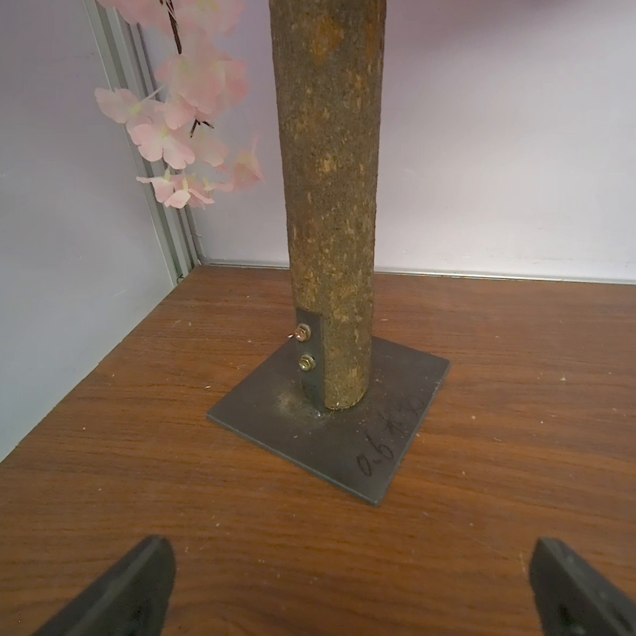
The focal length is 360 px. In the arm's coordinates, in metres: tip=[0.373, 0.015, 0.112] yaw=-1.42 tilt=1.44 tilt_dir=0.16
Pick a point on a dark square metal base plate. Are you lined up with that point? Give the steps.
Dark square metal base plate: at (347, 445)
Spot straight below the gripper: below the image
Offset right in the image ~ -0.003 m
Offset up in the image ~ 0.105 m
Image right, in the arm's axes = (cos(yaw), sin(yaw)) = (cos(-1.42), sin(-1.42)) = (0.150, -0.989)
Image up, in the arm's axes = (-sin(yaw), cos(yaw)) = (0.989, 0.150)
Move = offset right * image right + offset up * image up = -0.003 * (0.150, -0.989) + 0.105 * (0.989, 0.150) = (0.103, 0.019) m
Target = tip + move = (0.373, 0.015) + (0.103, 0.019) = (0.476, 0.034) m
Length of the move = sqrt(0.103**2 + 0.019**2) = 0.105 m
Lined up (within 0.02 m)? 0.105 >= 0.02, so no
